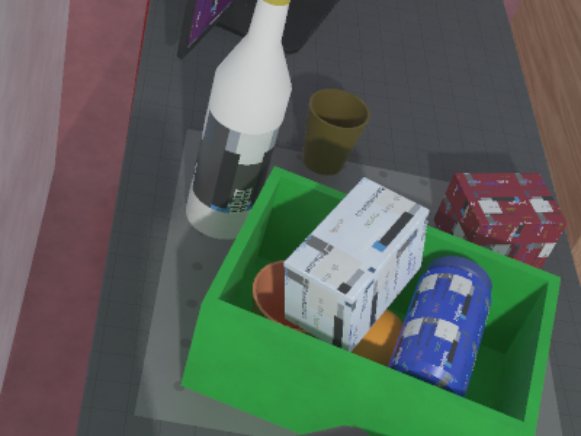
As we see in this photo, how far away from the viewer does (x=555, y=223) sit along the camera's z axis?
1135 mm

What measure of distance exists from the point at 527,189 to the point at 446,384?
0.35 m

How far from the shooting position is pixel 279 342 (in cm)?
88.6

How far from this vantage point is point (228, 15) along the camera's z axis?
139.2 centimetres

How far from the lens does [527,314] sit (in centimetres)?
103.7

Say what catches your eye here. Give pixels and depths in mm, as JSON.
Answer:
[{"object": "cup", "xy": [327, 138], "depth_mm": 1173}, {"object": "jar", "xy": [445, 324], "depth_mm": 925}, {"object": "box", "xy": [503, 214], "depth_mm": 1124}]

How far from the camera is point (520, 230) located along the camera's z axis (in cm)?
112.9

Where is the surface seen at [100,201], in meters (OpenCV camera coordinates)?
(-0.416, -0.037, 2.276)

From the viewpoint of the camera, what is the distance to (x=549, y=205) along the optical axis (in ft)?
3.78

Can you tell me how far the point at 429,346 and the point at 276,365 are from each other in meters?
0.13

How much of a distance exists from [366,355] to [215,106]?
0.28 meters

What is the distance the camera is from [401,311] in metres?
1.09

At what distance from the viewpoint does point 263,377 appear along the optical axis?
3.024 ft

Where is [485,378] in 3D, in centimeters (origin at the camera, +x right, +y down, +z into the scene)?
(19.8, 16.3, 105.2)
